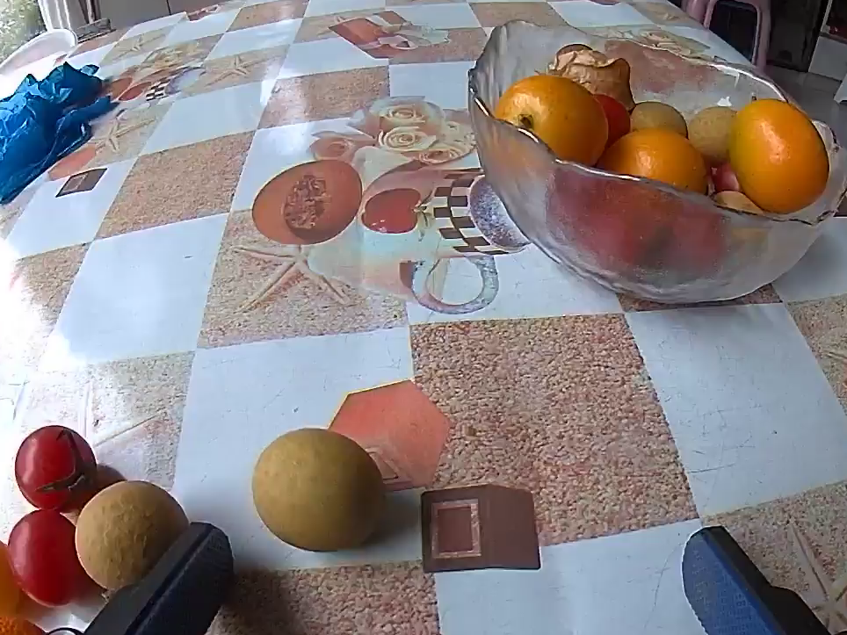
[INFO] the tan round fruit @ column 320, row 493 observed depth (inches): 4
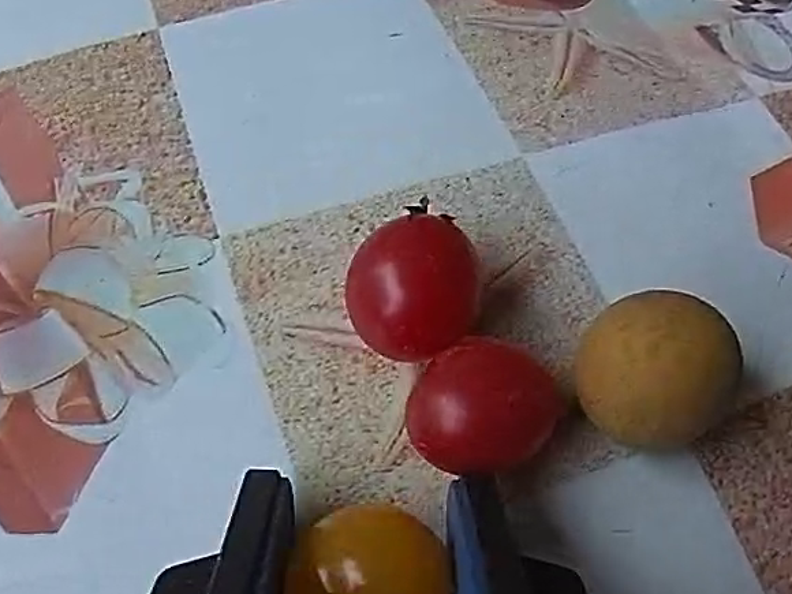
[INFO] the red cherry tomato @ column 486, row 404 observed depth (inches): 5
